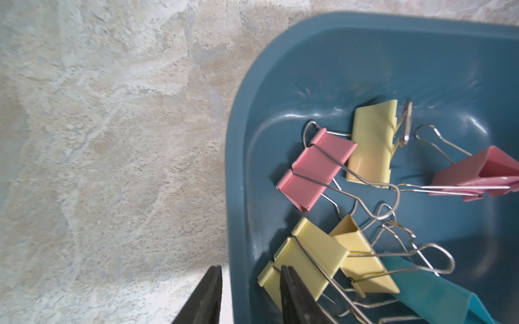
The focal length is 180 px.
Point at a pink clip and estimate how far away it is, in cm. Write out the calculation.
Location: (314, 165)
Edges: (290, 200), (338, 137)
Span in the image = sqrt((338 - 290)^2 + (200 - 137)^2) = 79 px
Real span ≈ 5.0 cm
Depth = focal length * real span / span in the image = 180 * 5.0 / 79 = 11.4 cm
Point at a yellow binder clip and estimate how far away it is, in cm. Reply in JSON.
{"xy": [375, 124], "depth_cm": 11.3}
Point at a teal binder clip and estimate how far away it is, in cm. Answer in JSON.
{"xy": [444, 303], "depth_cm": 10.1}
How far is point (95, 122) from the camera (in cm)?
10.4
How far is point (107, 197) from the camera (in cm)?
10.5
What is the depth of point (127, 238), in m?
0.107
